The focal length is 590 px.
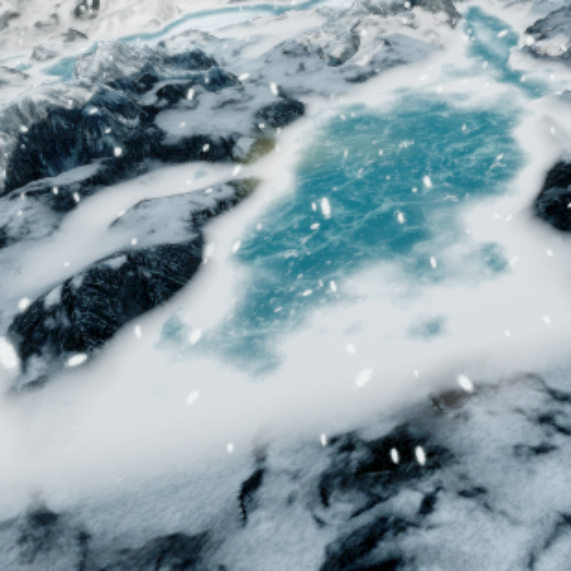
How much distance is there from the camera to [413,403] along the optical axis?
429 cm

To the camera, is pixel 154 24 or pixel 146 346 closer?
pixel 146 346

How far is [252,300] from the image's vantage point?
6.17 meters

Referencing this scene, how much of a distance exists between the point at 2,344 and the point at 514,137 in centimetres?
632

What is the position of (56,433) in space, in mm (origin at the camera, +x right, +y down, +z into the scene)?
(-1779, 1165, 5122)

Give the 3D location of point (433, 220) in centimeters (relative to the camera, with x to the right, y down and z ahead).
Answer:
(170, -74, 652)

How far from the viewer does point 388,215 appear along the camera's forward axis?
687cm

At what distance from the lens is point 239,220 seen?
23.4 feet

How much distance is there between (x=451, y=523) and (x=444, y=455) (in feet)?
1.70

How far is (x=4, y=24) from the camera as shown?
53.7 feet

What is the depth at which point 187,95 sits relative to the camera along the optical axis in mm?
9343

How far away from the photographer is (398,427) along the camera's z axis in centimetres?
407

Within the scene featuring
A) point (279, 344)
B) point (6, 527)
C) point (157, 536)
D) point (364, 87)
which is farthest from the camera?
point (364, 87)

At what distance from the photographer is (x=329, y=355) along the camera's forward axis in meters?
5.20

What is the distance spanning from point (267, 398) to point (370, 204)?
3194mm

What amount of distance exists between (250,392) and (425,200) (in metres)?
3.31

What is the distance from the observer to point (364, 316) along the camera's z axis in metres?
5.43

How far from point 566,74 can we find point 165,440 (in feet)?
25.1

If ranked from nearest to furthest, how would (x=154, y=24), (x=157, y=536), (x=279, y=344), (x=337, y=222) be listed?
(x=157, y=536)
(x=279, y=344)
(x=337, y=222)
(x=154, y=24)

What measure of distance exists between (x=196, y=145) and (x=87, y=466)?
4.99 metres

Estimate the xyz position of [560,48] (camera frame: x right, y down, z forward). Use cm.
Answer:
(440, -379, 874)

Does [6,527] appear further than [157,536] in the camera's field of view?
Yes

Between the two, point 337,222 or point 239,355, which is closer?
point 239,355
